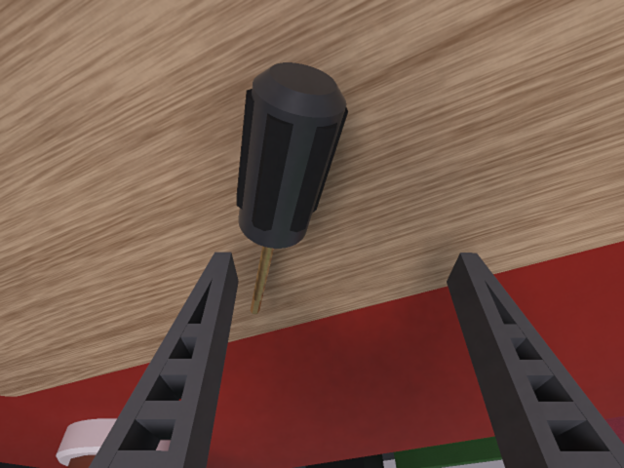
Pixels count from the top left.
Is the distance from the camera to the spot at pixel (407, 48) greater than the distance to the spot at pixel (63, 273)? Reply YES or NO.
NO

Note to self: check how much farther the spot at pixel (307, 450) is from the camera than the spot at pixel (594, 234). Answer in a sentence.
The camera's distance to the spot at pixel (307, 450) is greater than its distance to the spot at pixel (594, 234) by 9.6 in.

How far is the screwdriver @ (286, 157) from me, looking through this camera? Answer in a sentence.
From where the picture was taken, the screwdriver @ (286, 157) is about 2.8 in away.

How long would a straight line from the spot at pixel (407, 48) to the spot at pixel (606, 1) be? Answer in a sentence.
The 3D distance between the spot at pixel (407, 48) and the spot at pixel (606, 1) comes to 1.6 in.

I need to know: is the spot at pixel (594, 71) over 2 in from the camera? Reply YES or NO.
YES

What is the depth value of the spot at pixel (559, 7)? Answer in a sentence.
The distance from the camera to the spot at pixel (559, 7) comes out to 2.8 in.

